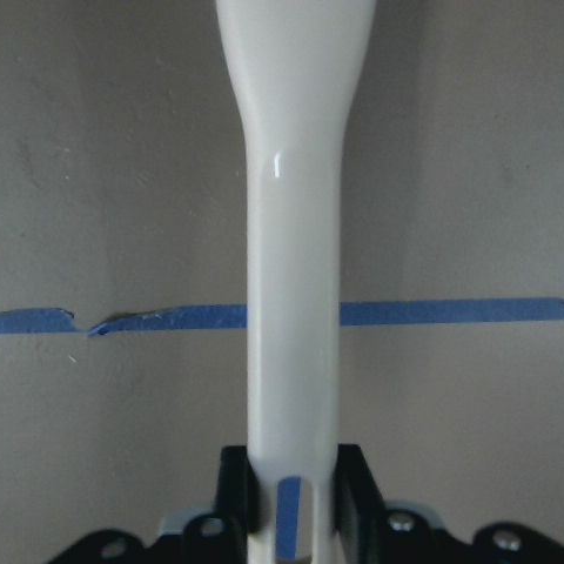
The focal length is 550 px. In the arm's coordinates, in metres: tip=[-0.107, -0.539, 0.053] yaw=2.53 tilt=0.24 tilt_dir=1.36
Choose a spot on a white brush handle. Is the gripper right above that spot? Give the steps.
White brush handle: pixel (293, 52)
Spot straight below the gripper: (291, 480)
Error right in the picture: about 0.000 m
Error up in the picture: about 0.116 m
Picture right, in the arm's axes = (cos(yaw), sin(yaw)) = (cos(2.53), sin(2.53)) = (-0.819, 0.574)
Picture up, in the arm's axes = (-sin(yaw), cos(yaw)) = (-0.574, -0.819)
Move = error right * picture right + error up * picture up = 0.000 * (-0.819, 0.574) + 0.116 * (-0.574, -0.819) = (-0.067, -0.095) m
Goal = tip + move = (-0.107, -0.539) + (-0.067, -0.095) = (-0.174, -0.634) m
Length of the move = sqrt((-0.067)^2 + (-0.095)^2) = 0.116 m
Lined up (within 0.02 m)? 0.116 >= 0.02, so no
